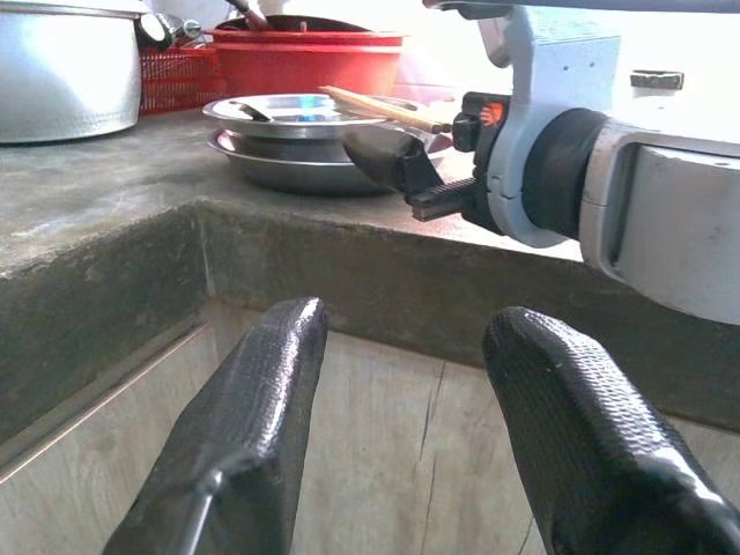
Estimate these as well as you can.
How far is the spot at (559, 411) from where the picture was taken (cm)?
Roughly 6.9 cm from the viewpoint.
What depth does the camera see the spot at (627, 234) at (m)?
It's about 0.149 m away.
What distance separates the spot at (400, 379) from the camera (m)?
Close to 0.331 m.
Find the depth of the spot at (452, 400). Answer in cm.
Close to 32.4 cm.
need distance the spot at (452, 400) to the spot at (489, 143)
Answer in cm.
They're about 20.1 cm apart.
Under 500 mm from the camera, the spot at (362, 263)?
Yes.
